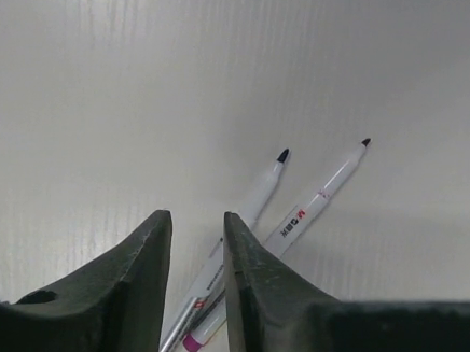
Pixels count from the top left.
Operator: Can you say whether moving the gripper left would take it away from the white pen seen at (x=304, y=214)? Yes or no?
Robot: Yes
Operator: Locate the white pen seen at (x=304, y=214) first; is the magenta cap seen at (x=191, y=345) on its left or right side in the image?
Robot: left
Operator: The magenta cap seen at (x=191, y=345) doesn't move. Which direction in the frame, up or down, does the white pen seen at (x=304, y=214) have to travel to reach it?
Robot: down
